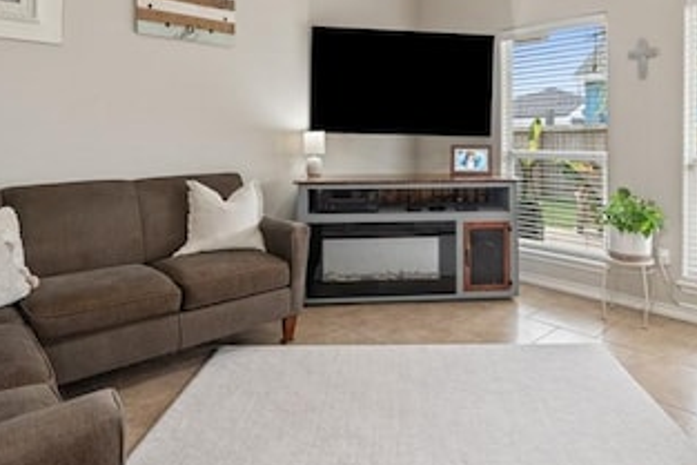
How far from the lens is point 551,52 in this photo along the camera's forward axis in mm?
3816

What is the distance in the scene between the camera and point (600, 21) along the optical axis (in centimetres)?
341

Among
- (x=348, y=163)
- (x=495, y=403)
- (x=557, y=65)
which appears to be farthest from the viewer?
(x=348, y=163)

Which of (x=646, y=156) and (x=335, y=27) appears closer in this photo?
(x=646, y=156)

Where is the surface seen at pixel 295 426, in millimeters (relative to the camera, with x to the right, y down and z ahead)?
(-181, 735, 2302)

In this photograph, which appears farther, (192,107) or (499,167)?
(499,167)

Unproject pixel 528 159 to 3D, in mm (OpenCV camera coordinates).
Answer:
(1477, -610, 4127)

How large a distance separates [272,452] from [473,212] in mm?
2183

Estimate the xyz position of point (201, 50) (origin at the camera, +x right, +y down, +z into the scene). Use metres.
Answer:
(-0.94, -1.23, 3.55)

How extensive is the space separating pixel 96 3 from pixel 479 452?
305 cm

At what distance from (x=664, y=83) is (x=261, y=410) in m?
2.97

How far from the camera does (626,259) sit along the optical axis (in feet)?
10.2

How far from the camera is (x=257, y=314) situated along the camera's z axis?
3.03 metres

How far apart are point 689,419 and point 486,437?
34.2 inches

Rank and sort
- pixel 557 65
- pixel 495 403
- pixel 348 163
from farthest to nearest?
pixel 348 163 → pixel 557 65 → pixel 495 403

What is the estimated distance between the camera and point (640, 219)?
10.0 ft

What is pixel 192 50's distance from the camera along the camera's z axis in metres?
3.51

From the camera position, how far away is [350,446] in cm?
213

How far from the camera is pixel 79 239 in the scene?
2.95 meters

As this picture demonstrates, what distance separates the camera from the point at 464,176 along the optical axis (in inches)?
153

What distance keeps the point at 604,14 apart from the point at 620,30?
176 millimetres

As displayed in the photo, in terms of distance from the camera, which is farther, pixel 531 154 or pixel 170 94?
pixel 531 154

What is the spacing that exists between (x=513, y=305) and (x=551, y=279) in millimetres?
559
